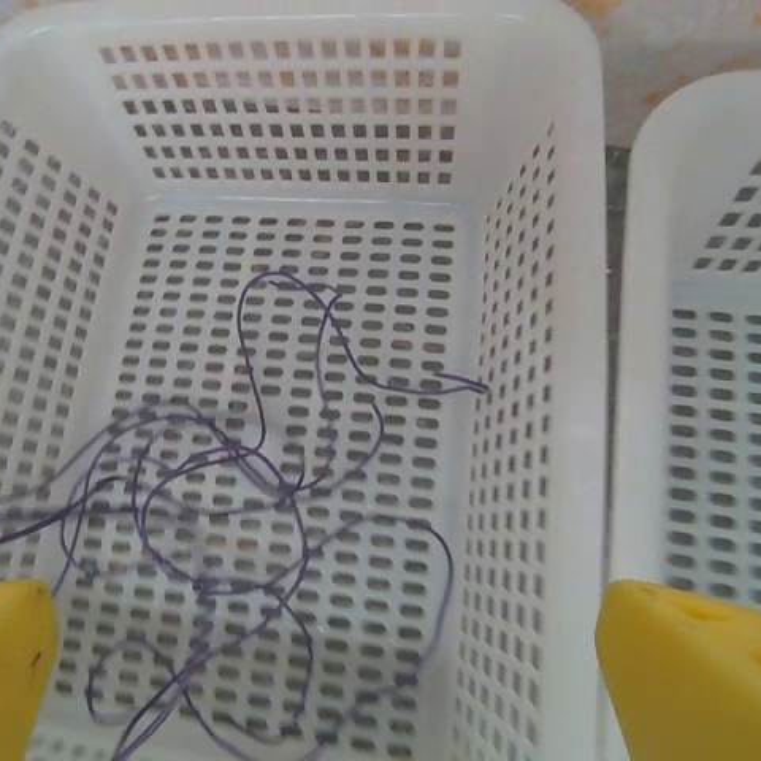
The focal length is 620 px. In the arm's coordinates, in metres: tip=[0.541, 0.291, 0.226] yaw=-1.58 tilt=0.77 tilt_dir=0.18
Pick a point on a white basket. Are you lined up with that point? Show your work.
White basket: pixel (403, 151)
Going straight down, the gripper lands at: (400, 583)
Error right in the image ≈ 0.010 m
Error up in the image ≈ 0.205 m
Image right, in the arm's axes = (cos(yaw), sin(yaw)) = (cos(-1.58), sin(-1.58)) = (-0.009, -1.000)
Image up, in the arm's axes = (-sin(yaw), cos(yaw)) = (1.000, -0.009)
Move = error right * image right + error up * image up = 0.010 * (-0.009, -1.000) + 0.205 * (1.000, -0.009) = (0.205, -0.012) m
New position = tip + move = (0.541, 0.291) + (0.205, -0.012) = (0.746, 0.279) m
Distance to move = sqrt(0.205^2 + (-0.012)^2) = 0.205 m
Lined up (within 0.02 m)? 0.205 >= 0.02, so no
